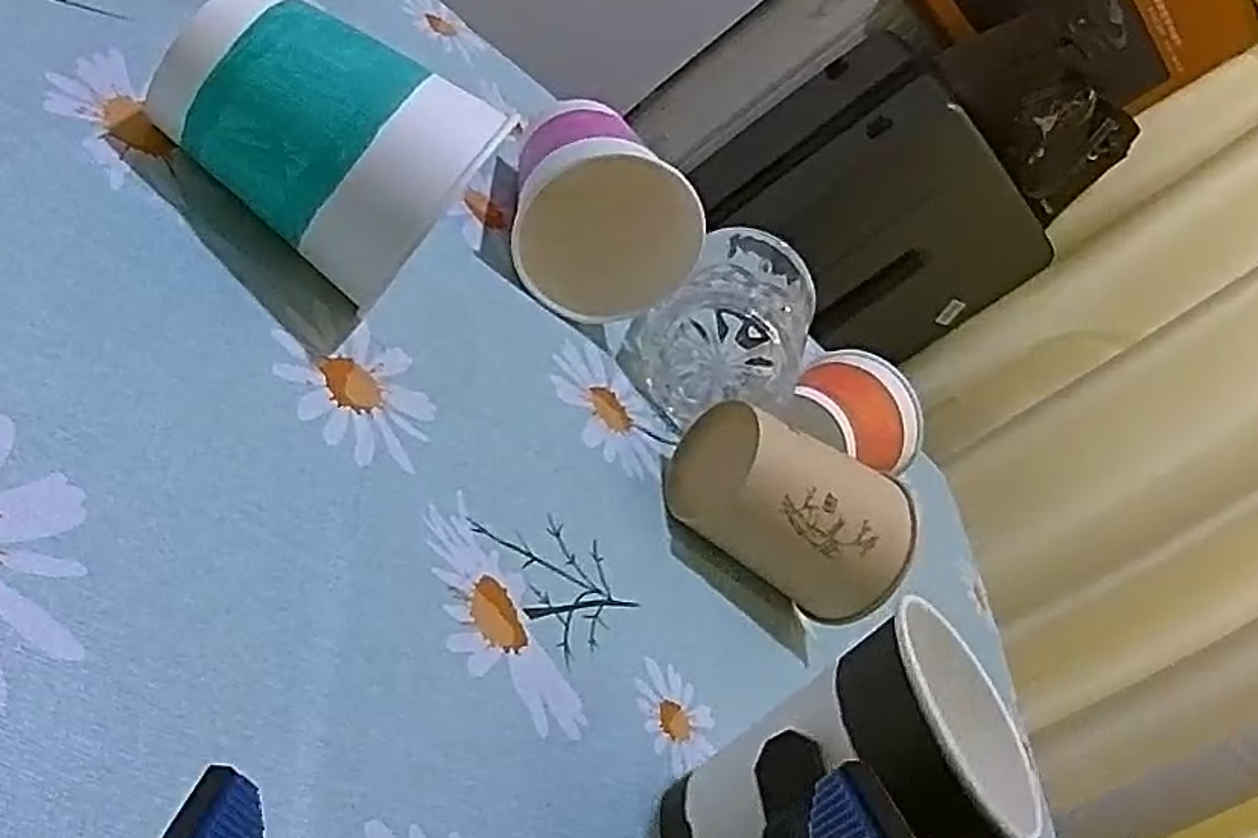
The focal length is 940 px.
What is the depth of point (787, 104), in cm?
134.4
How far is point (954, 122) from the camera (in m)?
1.097
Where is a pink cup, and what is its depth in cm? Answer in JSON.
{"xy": [610, 225], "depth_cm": 34.9}
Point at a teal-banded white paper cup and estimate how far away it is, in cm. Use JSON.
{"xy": [339, 143], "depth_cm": 22.5}
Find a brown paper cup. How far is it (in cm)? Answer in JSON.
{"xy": [813, 520], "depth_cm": 34.1}
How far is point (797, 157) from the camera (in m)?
1.277
